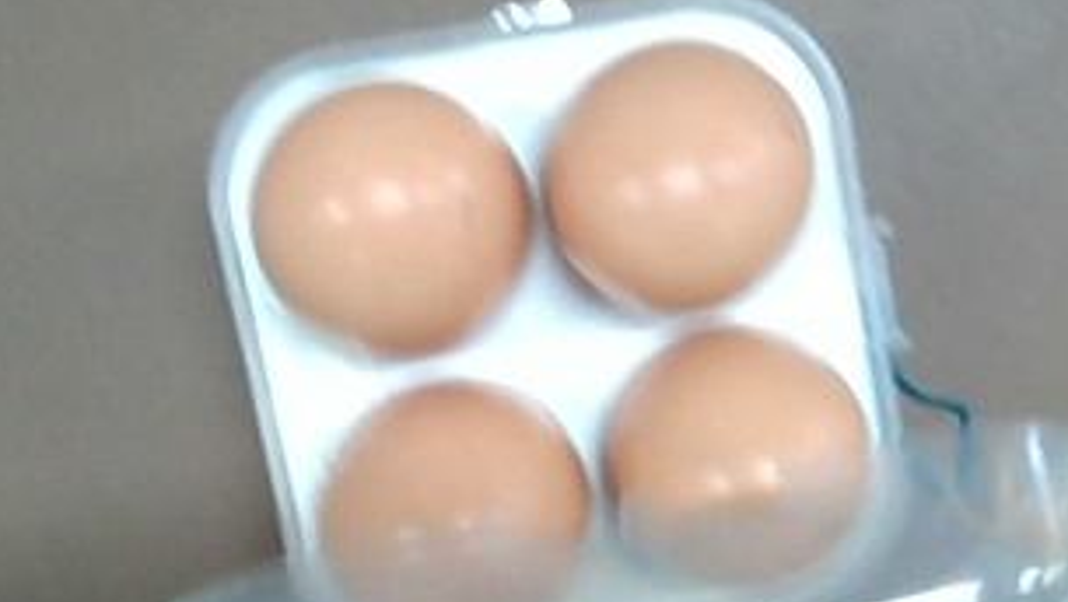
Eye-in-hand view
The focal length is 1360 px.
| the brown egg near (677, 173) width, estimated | 40 millimetres |
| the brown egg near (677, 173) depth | 195 millimetres |
